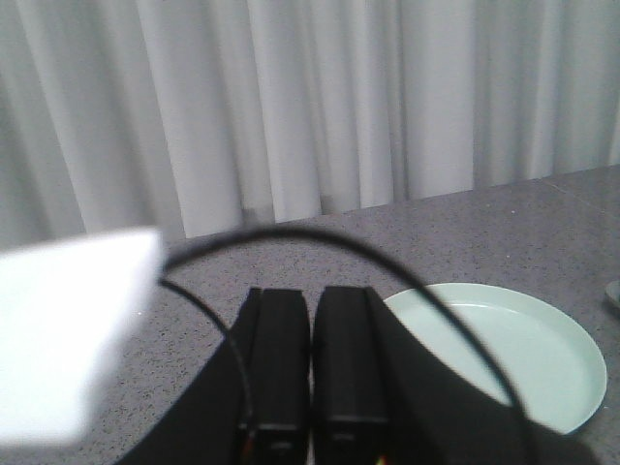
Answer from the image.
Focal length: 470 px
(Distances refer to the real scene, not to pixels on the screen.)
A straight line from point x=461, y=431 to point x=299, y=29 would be 0.63m long.
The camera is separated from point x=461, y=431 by 0.06m.
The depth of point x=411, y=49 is 0.67m.
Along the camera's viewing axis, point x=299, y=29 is 0.63m out.
